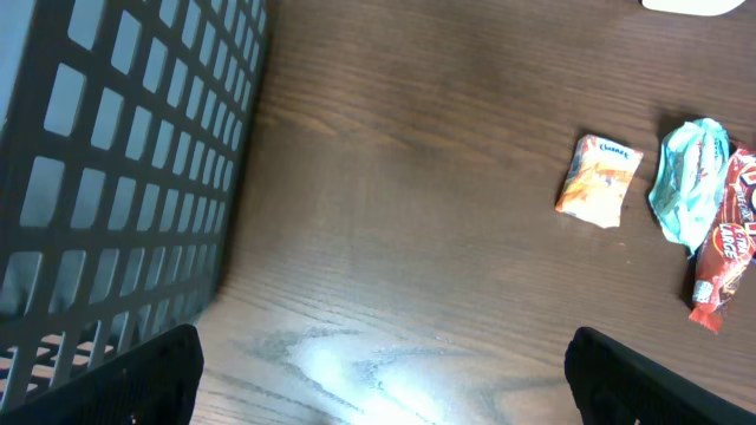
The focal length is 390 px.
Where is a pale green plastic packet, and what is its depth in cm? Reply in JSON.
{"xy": [693, 155], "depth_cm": 33.5}
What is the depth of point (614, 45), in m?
0.38
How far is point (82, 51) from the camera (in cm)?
14.3
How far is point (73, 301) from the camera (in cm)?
16.4
